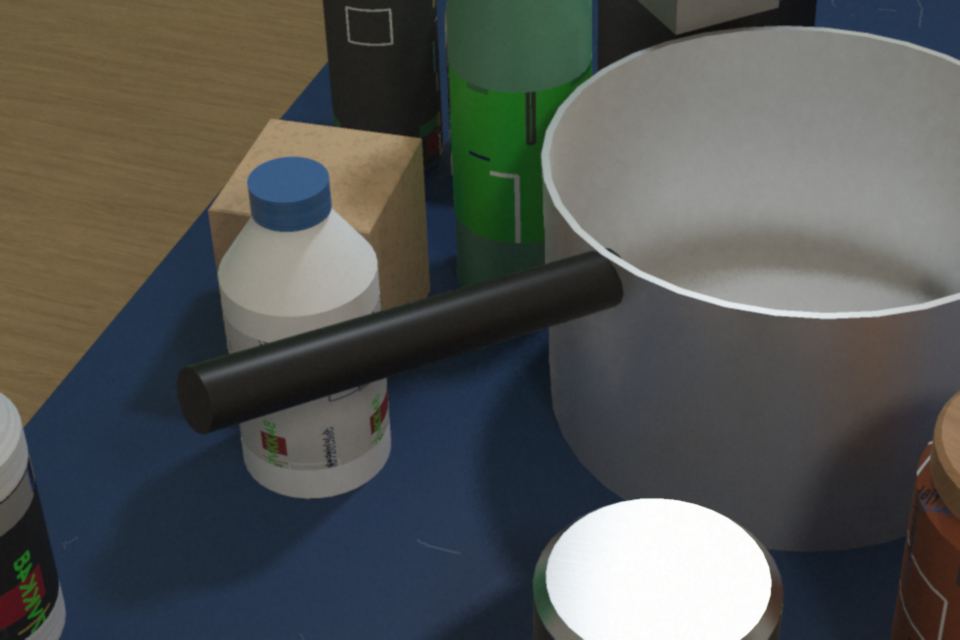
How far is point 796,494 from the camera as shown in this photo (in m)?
0.70

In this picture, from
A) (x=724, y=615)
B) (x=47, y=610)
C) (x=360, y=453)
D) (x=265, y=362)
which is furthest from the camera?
(x=360, y=453)

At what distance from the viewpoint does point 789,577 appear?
2.320 ft

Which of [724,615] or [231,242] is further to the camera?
[231,242]

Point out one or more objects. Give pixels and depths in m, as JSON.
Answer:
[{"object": "pot", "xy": [728, 215], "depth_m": 0.853}]

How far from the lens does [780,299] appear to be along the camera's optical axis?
2.733ft

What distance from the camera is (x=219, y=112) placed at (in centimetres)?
229.7

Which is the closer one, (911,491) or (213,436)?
(911,491)

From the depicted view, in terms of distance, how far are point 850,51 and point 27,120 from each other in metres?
1.66

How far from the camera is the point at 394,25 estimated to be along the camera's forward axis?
2.837ft

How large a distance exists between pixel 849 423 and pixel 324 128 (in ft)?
0.87

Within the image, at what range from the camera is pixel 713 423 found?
686mm

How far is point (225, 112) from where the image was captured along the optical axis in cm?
229.7

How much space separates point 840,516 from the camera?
0.71 metres

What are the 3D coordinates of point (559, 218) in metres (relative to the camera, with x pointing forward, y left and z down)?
(0.700, -0.029, -0.038)

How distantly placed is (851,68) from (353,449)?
267mm

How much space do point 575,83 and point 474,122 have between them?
45mm

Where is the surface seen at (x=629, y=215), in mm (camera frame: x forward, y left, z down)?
(828, -65, -46)
